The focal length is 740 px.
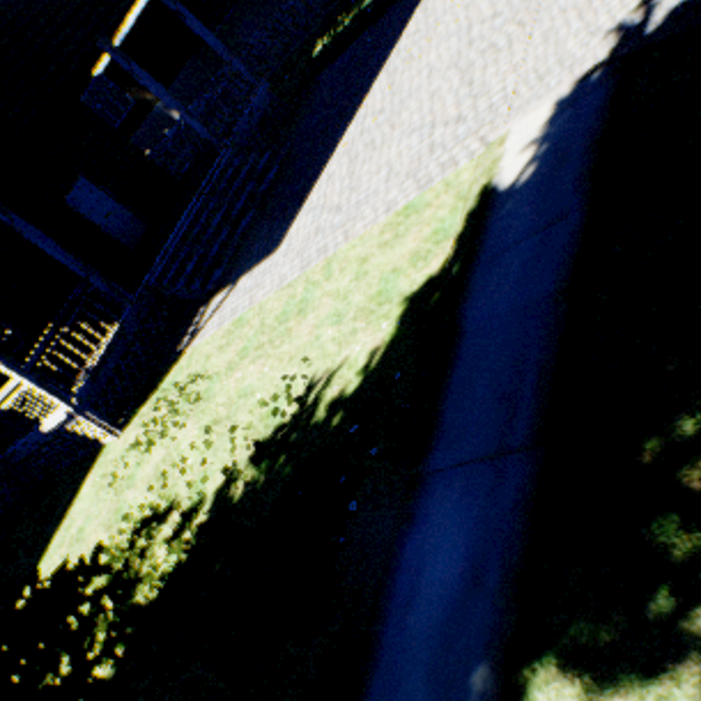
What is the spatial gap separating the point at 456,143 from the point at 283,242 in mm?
4327

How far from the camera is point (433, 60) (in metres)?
12.2

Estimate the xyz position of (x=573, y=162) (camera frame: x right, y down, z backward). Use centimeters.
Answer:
(189, -159, -645)

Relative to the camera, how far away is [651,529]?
361cm

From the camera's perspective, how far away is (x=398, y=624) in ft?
15.0

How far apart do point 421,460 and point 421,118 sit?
268 inches

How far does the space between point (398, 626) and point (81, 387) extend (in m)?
10.2

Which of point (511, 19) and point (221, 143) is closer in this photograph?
point (511, 19)

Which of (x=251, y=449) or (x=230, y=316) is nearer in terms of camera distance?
(x=251, y=449)

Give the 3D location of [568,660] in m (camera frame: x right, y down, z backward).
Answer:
(1.05, 1.51, -3.49)

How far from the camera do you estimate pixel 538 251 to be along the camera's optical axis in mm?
5989

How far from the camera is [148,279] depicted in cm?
1485

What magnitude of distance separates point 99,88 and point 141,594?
3673cm

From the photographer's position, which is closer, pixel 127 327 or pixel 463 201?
pixel 463 201

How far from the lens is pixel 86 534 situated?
37.7 feet

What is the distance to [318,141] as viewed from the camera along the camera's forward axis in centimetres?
1534

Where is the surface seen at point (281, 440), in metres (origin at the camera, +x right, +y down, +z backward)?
(-0.76, 0.98, -7.82)

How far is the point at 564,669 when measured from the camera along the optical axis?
3.48 m

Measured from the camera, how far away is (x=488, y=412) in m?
5.21

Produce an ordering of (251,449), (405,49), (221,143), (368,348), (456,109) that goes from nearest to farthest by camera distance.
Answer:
(368,348) < (251,449) < (456,109) < (405,49) < (221,143)

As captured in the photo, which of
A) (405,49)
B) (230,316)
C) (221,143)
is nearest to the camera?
(230,316)

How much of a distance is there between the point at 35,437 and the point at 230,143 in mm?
8003

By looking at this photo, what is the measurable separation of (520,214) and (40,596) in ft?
16.1
